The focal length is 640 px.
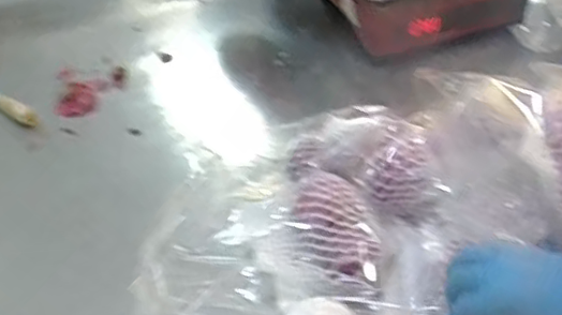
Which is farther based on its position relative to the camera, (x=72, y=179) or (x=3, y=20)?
(x=3, y=20)

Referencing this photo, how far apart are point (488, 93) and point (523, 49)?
15.87 inches

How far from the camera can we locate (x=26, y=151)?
993mm

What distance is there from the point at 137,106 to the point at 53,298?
37.4 centimetres

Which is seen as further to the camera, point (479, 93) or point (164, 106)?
point (164, 106)

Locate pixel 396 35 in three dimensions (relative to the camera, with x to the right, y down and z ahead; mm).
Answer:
(199, -210, 1087)

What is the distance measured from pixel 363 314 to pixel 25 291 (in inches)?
15.62

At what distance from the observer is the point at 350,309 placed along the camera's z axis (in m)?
0.618

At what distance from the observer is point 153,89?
106.5cm

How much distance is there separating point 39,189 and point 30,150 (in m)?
0.080

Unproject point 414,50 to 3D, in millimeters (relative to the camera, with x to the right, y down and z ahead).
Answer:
(230, -184, 1083)

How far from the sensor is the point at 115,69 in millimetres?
1103

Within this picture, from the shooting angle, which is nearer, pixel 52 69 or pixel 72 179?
pixel 72 179

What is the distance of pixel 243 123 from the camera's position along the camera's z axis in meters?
0.965

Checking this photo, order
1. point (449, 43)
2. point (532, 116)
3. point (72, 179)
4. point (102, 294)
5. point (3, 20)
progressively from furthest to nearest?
1. point (3, 20)
2. point (449, 43)
3. point (72, 179)
4. point (102, 294)
5. point (532, 116)

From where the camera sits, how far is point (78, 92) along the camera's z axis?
3.513ft

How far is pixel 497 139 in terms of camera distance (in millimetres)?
635

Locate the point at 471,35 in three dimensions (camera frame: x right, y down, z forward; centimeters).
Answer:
(31.5, -20.2, 103.1)

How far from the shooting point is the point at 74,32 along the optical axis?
123.0 cm

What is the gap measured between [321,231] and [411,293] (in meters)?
0.111

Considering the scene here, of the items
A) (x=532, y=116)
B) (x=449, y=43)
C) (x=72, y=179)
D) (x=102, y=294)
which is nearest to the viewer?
(x=532, y=116)

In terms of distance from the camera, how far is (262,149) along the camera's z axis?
85.2 centimetres

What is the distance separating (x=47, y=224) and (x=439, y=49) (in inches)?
25.95
